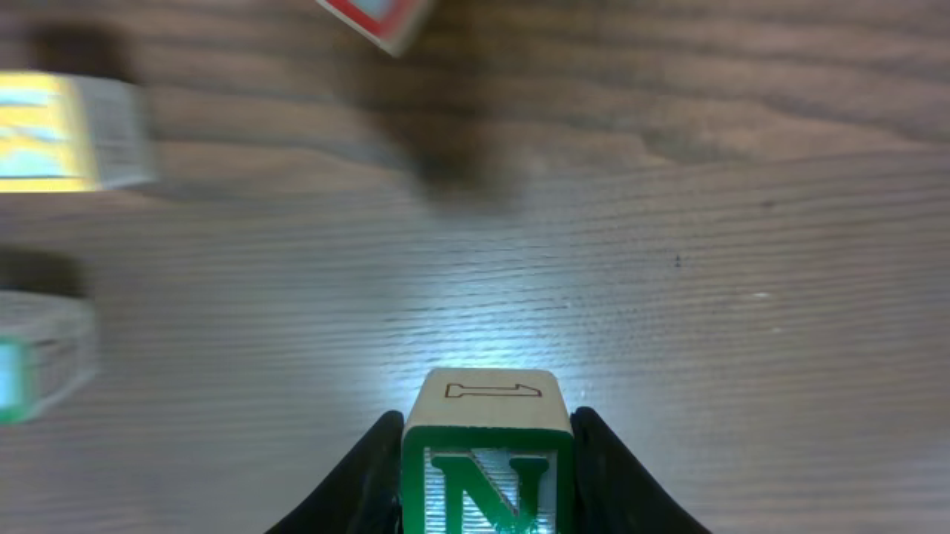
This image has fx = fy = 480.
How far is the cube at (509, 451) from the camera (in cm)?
7.7
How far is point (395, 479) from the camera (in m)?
0.08
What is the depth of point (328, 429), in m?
0.19
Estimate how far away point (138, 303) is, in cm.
17.1
